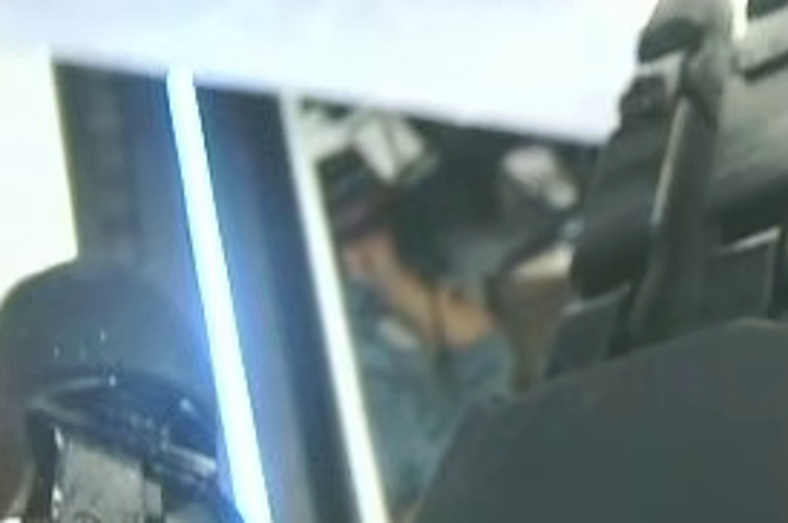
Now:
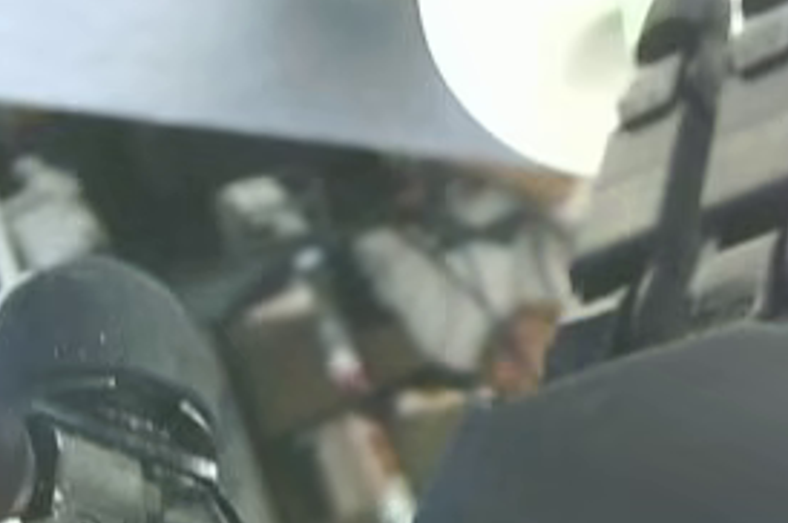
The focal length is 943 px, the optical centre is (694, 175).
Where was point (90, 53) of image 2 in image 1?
[395, 53]
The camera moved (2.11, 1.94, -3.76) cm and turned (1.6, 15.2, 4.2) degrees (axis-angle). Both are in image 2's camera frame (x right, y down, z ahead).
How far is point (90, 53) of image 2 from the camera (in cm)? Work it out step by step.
Same point in image 1: (395, 53)
Lens distortion: small
Without the rotation = (395, 53) rotated by (-1.6, -15.2, -4.2) degrees = (79, 100)
Disparity in y = 100 - 53 = 47 px
Pixels from centre = 100 - 175 = -75 px
Depth = (focal length * move down - pixels from centre * move ahead) / disparity = (943 * 1.94 - (-75) * (-3.76)) / 47 = (1829.42 - 282) / 47 = 1547.42 / 47 = 32.9 cm
